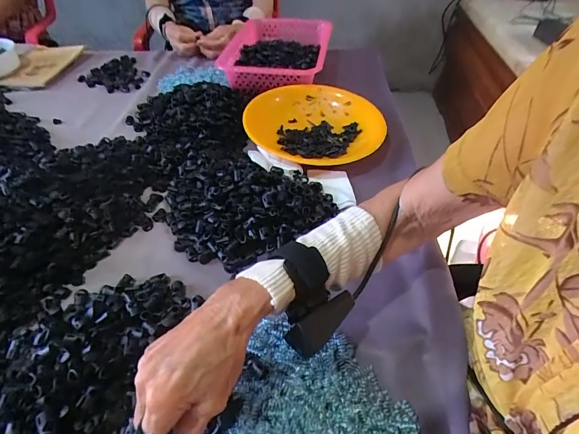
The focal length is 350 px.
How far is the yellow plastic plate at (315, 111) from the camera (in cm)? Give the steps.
Opposite edges: (242, 125), (387, 125)
Actual span: about 25.7 cm
Span in the image = 387 - 242 = 145 px
Distance = focal length * actual span / span in the image = 350 * 25.7 / 145 = 62.0 cm
